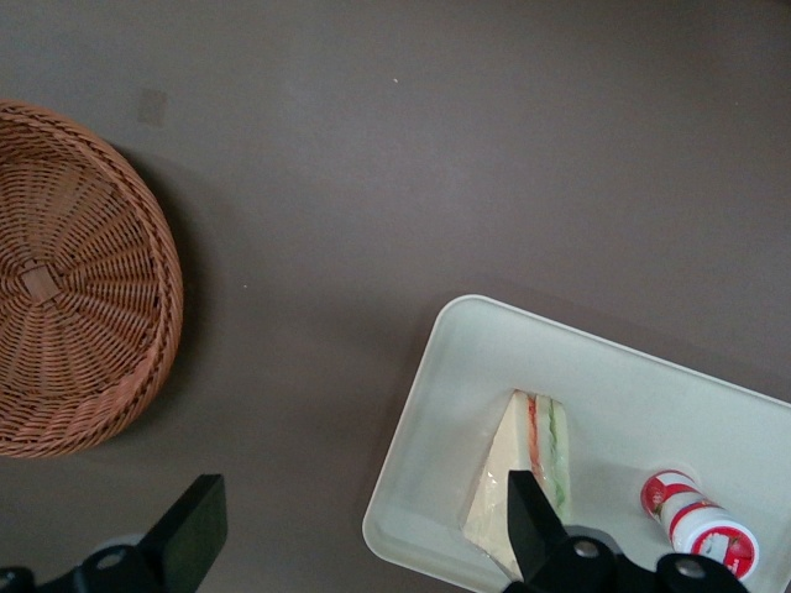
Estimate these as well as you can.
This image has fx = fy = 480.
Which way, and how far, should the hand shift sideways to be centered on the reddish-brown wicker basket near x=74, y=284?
left by 27.5 cm
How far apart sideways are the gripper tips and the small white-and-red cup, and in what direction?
right by 23.5 cm
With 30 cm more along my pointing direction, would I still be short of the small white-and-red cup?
no
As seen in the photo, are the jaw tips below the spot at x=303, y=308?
yes
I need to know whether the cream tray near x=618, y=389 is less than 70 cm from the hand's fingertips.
yes
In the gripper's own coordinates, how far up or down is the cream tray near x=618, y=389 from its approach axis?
down by 6.6 cm
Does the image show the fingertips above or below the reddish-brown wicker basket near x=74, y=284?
below
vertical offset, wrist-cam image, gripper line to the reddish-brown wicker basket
up by 2.5 cm
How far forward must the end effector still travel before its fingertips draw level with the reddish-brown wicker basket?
around 27.0 cm
